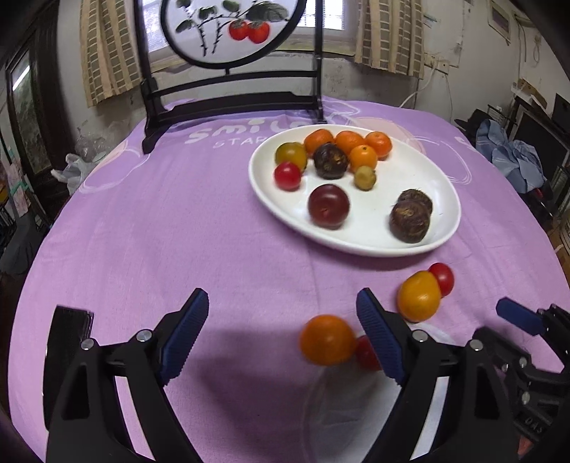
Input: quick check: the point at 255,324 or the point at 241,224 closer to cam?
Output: The point at 255,324.
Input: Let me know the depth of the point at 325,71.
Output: About 796 millimeters.
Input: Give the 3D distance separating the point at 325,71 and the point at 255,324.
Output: About 1068 millimeters.
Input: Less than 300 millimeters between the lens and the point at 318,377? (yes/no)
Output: Yes.
